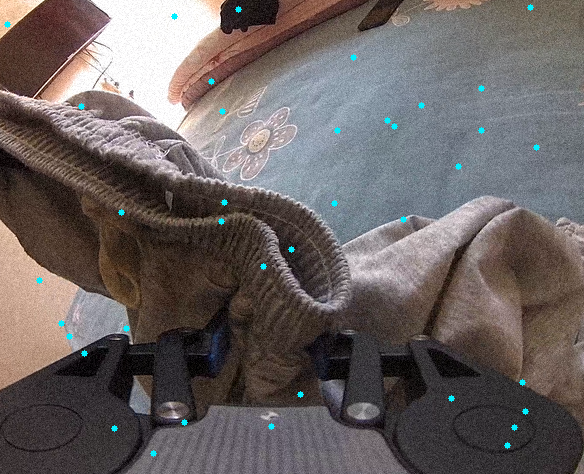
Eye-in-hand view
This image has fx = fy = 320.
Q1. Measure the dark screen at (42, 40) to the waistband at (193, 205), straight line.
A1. 179.0 centimetres

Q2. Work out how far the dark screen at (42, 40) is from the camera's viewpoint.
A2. 101.4 centimetres

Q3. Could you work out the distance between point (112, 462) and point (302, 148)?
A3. 41.8 centimetres

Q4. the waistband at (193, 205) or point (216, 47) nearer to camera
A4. the waistband at (193, 205)

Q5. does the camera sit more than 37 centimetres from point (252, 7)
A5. yes

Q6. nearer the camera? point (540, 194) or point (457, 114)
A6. point (540, 194)

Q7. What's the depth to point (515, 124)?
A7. 22.4 centimetres

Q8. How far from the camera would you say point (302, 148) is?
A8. 42.2 centimetres

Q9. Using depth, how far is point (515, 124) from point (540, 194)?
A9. 8.1 centimetres

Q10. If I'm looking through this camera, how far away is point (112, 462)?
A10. 3.8 centimetres

